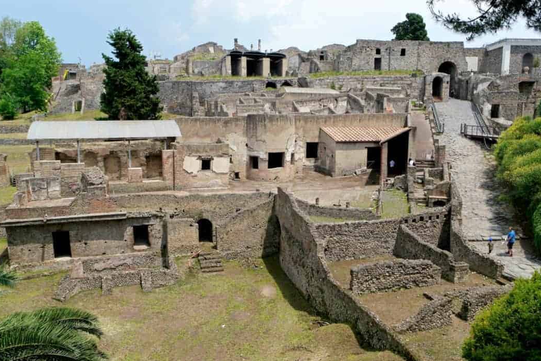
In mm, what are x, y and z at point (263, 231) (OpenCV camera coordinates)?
(-271, 2061, 21637)

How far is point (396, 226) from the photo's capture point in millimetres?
17972

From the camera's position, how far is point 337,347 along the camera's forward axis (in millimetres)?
12850

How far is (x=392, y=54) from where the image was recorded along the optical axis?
50.1 m

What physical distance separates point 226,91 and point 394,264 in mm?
31012

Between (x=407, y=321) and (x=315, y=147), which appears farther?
(x=315, y=147)

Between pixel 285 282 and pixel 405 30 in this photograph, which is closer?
pixel 285 282

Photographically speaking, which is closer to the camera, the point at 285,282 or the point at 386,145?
the point at 285,282

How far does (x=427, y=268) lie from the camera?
15.0 meters

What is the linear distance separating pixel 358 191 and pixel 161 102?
72.0ft

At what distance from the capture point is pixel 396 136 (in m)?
29.1

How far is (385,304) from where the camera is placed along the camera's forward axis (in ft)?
45.7

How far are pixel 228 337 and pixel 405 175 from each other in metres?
13.3

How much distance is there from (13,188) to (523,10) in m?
23.2

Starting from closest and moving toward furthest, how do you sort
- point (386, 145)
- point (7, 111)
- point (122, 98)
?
point (386, 145)
point (122, 98)
point (7, 111)

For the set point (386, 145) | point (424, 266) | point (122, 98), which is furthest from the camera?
point (122, 98)

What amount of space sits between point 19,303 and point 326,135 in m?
17.9

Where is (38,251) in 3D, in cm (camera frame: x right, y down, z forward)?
(-867, 263, 2001)

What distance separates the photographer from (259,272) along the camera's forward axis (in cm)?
2025

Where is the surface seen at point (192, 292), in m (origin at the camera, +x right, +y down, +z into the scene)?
(-2.66, 3.79, 18.27)

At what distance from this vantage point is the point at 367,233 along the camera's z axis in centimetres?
1763

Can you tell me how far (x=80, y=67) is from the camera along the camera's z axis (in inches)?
2329

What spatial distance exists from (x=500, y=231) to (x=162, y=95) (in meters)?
29.1
